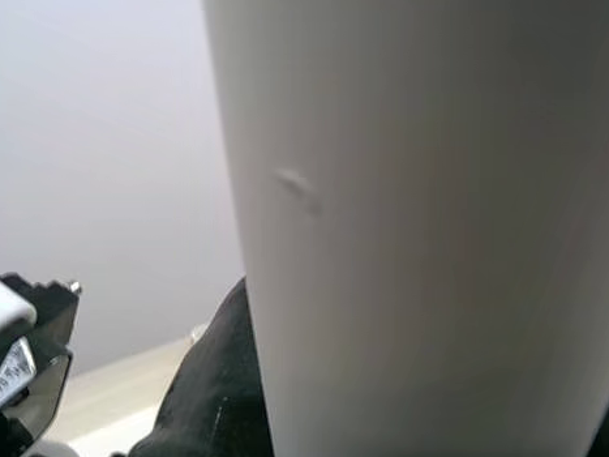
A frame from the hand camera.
Question: Give an estimate of the distance between point column 510, row 175 and point column 248, row 154. Measure in centimeters.
Answer: 2.5

Question: What's the camera depth reading for point column 399, row 146, in centimeters?
Answer: 4.5

Question: What's the depth of point column 510, row 175 in this frame, in centimeters?
Answer: 4.7

Question: Camera-to-point column 265, row 85 range, in centimeters?
Answer: 4.9

Question: Distance from point column 436, row 353 to point column 429, row 246, in centimeters?
Answer: 1.7

Question: What distance is point column 471, row 380 from the camera at, in centimeters?
Answer: 6.4

Question: Say the depth of point column 436, row 353. Measure in centimeters.
Answer: 6.2

Question: At what distance from the camera does point column 248, row 154 appear, in centimeters?
Answer: 5.3

